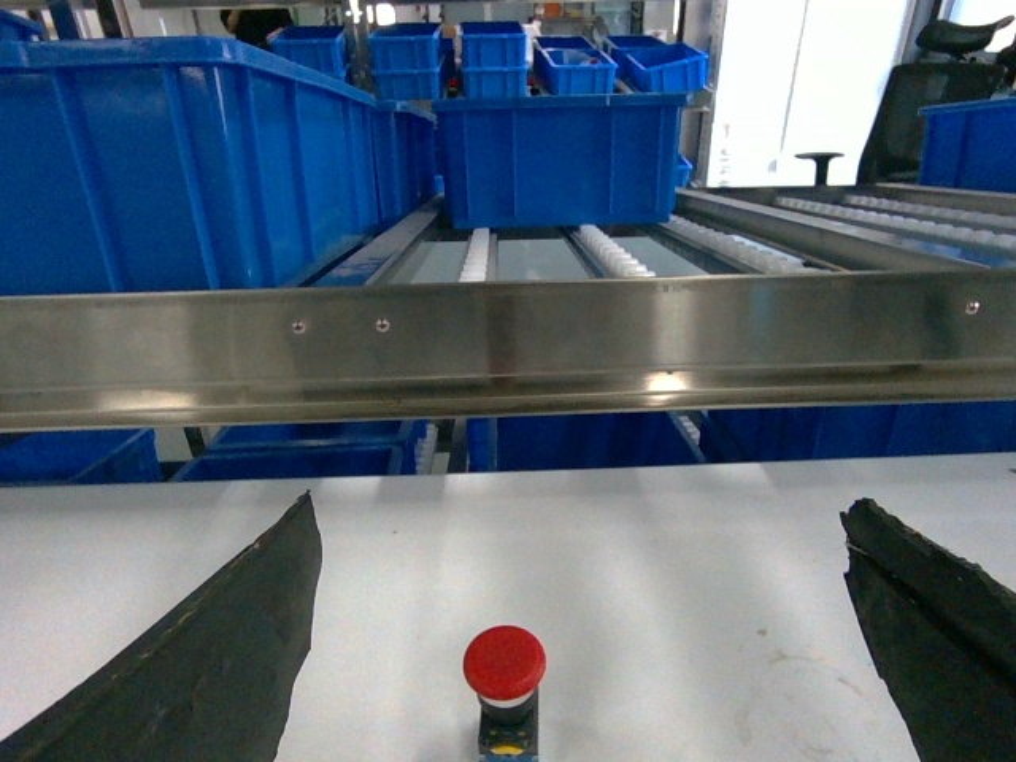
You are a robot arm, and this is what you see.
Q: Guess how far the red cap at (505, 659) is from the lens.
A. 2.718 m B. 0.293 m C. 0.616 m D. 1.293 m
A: B. 0.293 m
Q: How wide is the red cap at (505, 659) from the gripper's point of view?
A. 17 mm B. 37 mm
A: B. 37 mm
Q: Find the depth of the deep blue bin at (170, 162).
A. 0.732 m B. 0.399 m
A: B. 0.399 m
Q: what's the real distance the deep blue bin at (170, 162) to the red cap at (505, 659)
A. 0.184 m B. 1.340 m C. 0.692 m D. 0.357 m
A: D. 0.357 m
